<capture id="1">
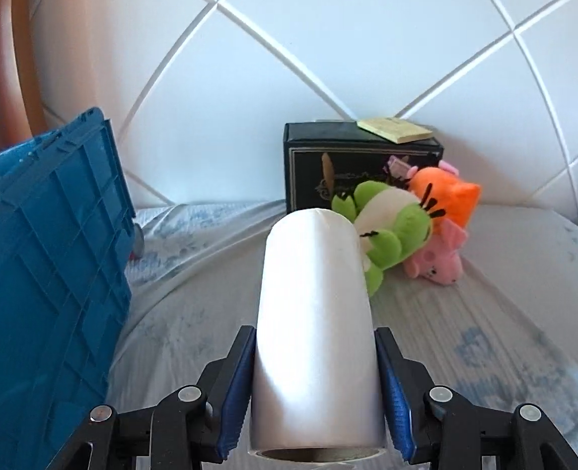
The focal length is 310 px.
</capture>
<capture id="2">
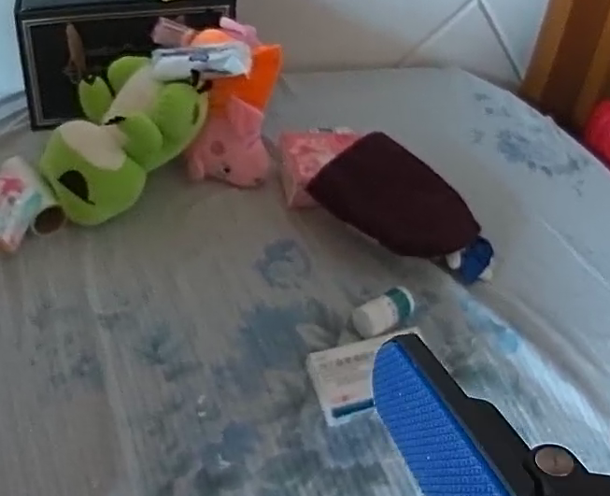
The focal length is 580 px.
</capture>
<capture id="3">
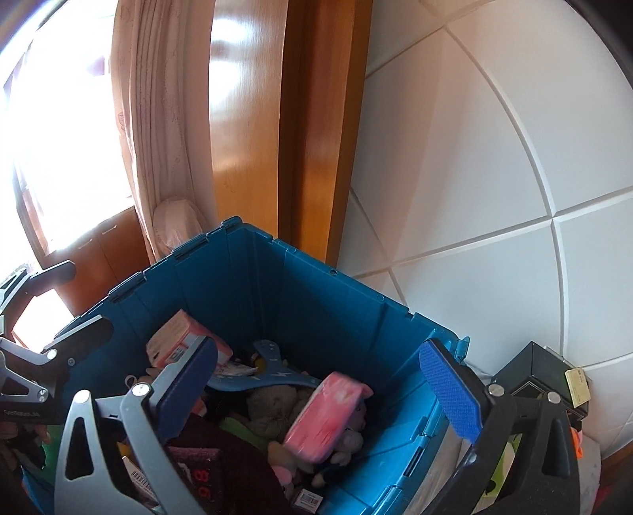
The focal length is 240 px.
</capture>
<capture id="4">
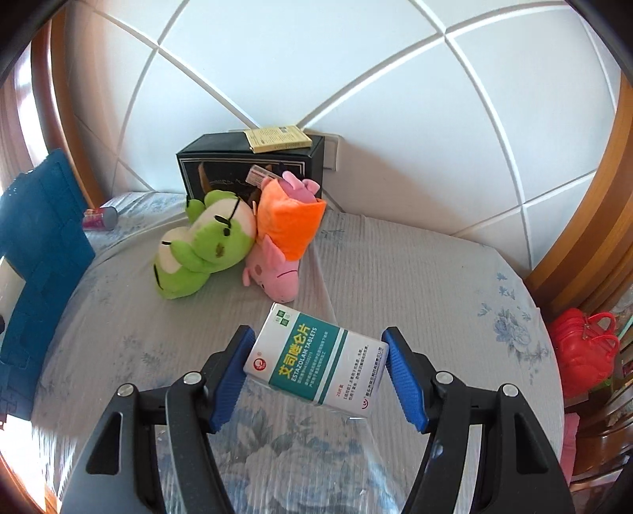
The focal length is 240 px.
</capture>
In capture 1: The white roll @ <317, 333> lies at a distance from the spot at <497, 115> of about 28.1in.
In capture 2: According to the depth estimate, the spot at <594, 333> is 25.1in from the camera.
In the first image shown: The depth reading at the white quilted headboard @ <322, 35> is 19.4in.
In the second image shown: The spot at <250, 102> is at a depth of 25.9in.
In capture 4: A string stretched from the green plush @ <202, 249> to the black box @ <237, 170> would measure 6.9in.
